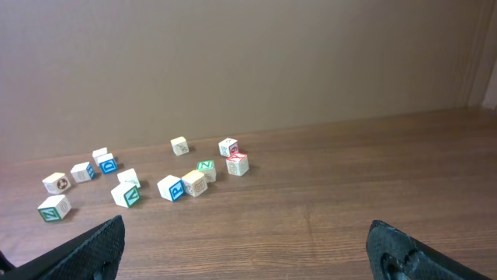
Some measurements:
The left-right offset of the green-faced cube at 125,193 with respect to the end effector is 8.0 in left.
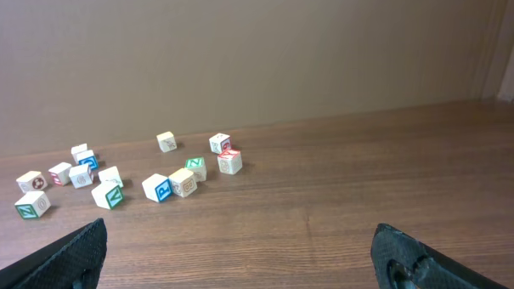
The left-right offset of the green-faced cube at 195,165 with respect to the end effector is 2.9 in left.
